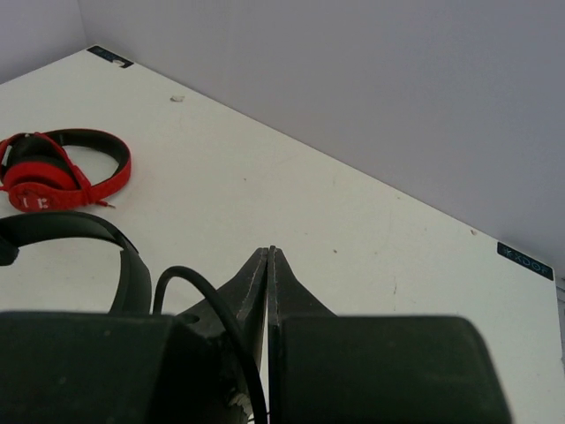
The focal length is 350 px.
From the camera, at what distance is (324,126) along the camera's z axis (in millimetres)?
686

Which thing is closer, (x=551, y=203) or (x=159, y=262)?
(x=159, y=262)

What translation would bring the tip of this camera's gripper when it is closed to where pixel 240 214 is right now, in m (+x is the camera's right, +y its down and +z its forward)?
(-0.064, -0.022, 0.432)

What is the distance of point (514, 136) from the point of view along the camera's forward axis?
544 millimetres

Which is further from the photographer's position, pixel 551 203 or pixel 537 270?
pixel 537 270

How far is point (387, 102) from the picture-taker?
23.57 inches

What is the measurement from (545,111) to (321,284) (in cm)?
41.8

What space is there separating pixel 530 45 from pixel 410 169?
10.21 inches

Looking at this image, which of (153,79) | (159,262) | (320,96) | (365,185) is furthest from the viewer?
(153,79)

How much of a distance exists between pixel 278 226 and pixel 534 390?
44.5 centimetres

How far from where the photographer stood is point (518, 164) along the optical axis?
1.869ft

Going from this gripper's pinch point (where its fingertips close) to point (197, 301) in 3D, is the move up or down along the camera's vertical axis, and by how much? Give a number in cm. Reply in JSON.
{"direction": "down", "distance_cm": 9.9}

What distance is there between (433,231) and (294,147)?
31.7cm

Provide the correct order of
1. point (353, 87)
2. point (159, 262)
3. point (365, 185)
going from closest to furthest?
1. point (159, 262)
2. point (353, 87)
3. point (365, 185)

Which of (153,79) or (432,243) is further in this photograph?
(153,79)

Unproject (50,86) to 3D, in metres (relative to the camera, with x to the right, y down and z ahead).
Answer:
(-0.465, -0.262, 0.684)

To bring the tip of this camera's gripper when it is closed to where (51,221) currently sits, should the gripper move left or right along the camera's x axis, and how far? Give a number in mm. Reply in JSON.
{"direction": "left", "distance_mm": 137}

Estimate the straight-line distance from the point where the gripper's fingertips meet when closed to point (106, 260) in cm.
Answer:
41.4

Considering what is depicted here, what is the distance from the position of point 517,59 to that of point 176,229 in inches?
21.75

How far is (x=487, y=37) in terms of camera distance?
0.476 meters

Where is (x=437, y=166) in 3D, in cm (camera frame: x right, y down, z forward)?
(28.5, -9.4, 63.5)

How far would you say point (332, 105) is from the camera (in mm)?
649

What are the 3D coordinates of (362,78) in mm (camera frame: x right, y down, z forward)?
(136, -238, 591)

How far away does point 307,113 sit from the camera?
2.243ft

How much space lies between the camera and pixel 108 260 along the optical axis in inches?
19.02

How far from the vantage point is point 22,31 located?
67.7 centimetres

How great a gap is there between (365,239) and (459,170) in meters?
0.216
